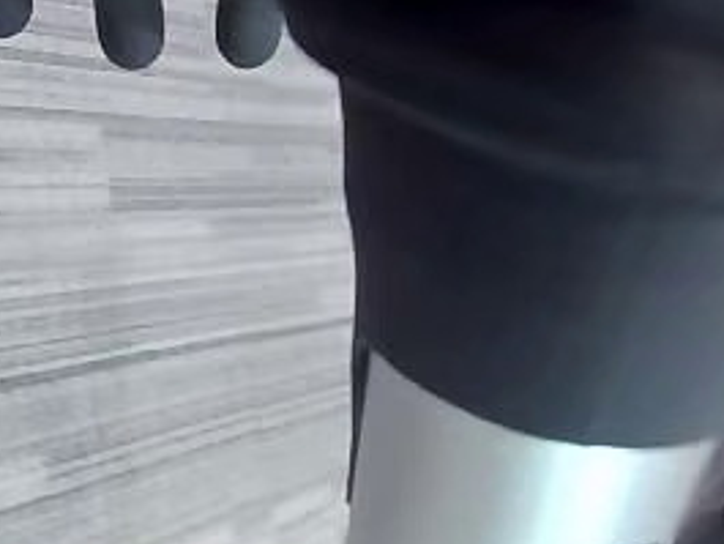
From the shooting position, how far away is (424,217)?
76mm

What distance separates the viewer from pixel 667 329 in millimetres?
77

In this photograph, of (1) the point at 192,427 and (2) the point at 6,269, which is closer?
(2) the point at 6,269

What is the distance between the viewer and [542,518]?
86 millimetres

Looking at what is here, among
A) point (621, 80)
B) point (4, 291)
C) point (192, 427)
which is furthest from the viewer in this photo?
point (192, 427)

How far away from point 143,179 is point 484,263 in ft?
2.53

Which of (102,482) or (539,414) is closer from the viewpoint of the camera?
(539,414)

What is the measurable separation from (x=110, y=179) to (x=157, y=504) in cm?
31.0

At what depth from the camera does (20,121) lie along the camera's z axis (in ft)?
2.29

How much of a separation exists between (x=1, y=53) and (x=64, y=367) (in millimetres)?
282

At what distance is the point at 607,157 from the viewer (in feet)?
0.22

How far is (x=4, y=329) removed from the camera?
0.68 meters

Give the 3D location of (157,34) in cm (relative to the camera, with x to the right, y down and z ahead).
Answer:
(-4.3, -5.0, 16.6)

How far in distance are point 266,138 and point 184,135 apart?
0.12 m

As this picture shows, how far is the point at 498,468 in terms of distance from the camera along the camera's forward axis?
3.31 inches

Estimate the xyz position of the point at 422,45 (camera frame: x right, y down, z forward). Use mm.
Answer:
(5, -19, 67)

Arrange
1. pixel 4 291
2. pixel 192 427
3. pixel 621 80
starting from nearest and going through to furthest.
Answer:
pixel 621 80 → pixel 4 291 → pixel 192 427

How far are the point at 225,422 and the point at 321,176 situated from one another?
323 millimetres

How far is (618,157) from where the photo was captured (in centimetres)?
6.7

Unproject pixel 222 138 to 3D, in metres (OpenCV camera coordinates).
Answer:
(-0.155, -0.147, 0.893)

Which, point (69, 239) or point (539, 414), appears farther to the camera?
point (69, 239)

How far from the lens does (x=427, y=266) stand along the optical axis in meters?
0.08
